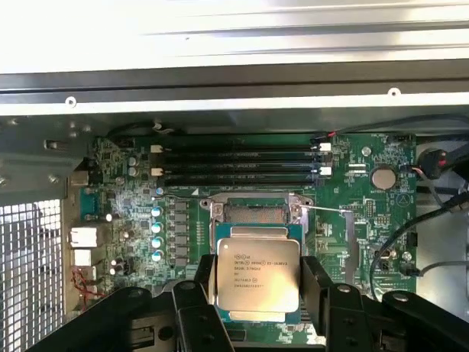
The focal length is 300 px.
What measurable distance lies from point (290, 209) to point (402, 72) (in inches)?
6.52

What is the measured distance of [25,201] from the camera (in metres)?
0.21

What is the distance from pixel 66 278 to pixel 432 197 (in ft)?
1.11

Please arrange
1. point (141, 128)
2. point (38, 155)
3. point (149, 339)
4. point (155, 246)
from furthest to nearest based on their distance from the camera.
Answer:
point (155, 246)
point (141, 128)
point (38, 155)
point (149, 339)

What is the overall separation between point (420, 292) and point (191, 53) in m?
0.30

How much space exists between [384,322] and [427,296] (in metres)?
0.24

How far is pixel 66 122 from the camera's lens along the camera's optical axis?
0.21m

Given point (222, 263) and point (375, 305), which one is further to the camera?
point (222, 263)

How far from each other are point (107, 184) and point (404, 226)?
266 mm

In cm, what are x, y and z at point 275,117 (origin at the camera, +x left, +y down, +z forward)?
(-2.9, -4.1, 21.3)

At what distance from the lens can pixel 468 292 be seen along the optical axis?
0.904 feet

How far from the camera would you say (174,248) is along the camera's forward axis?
11.06 inches

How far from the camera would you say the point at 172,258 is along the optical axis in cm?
28.1

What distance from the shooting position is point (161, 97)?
0.13m

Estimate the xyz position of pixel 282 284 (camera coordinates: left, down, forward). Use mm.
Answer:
(-22, 50, 138)

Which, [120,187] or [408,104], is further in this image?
[120,187]

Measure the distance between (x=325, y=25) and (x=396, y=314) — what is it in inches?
4.28

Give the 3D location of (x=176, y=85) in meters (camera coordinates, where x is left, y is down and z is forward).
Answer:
(0.025, -0.039, 0.129)

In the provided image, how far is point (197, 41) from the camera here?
0.412 ft

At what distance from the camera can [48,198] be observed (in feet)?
0.77

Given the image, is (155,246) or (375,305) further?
(155,246)

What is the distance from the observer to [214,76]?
0.13 meters

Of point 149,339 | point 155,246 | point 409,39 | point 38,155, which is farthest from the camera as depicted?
point 155,246
